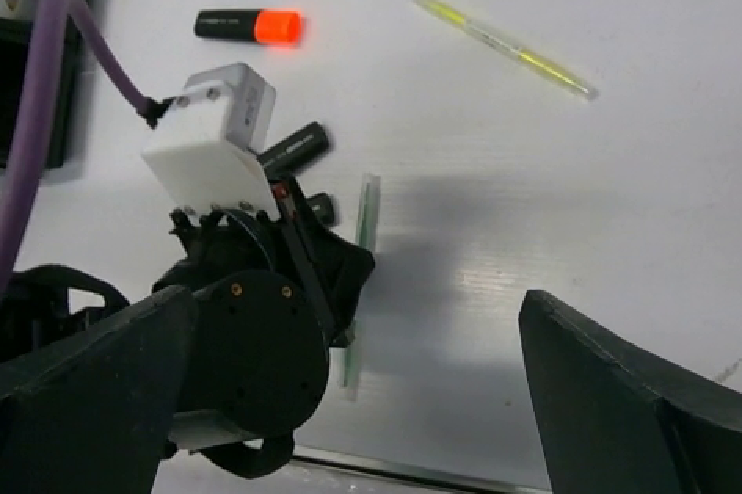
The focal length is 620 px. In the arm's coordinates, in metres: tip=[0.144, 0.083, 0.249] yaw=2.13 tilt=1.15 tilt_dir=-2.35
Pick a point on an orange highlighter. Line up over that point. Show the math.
Orange highlighter: at (261, 25)
Where the gripper would land: (555, 339)
Error right in the image ≈ -0.208 m
Error up in the image ≈ 0.245 m
Image right, in the arm's axes = (cos(yaw), sin(yaw)) = (cos(2.13), sin(2.13)) = (-0.531, 0.848)
Image up, in the arm's axes = (-sin(yaw), cos(yaw)) = (-0.848, -0.531)
Move = error right * image right + error up * image up = -0.208 * (-0.531, 0.848) + 0.245 * (-0.848, -0.531) = (-0.097, -0.306) m
New position = tip + move = (0.144, 0.083) + (-0.097, -0.306) = (0.047, -0.223) m
Length of the move = sqrt((-0.097)^2 + (-0.306)^2) = 0.321 m
Already lined up (within 0.02 m)? 0.321 >= 0.02, so no
